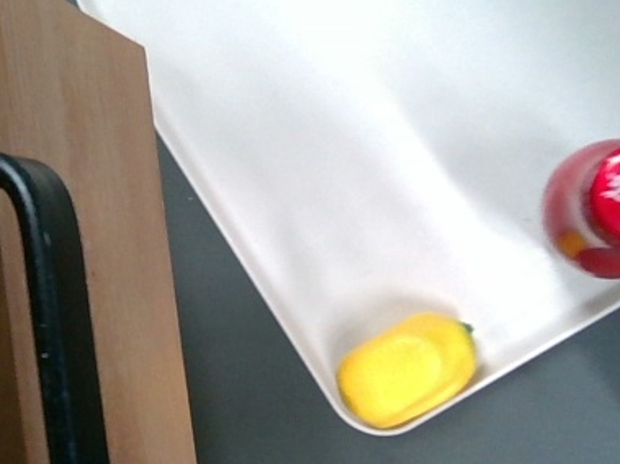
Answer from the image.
Operator: Checking: how far is the spot at pixel column 269, row 62 from my camera right now? In m, please.
Robot: 0.409 m
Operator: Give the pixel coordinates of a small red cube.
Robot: The camera can't see the small red cube from here.
Operator: Find a handle and give the pixel.
Robot: column 64, row 389
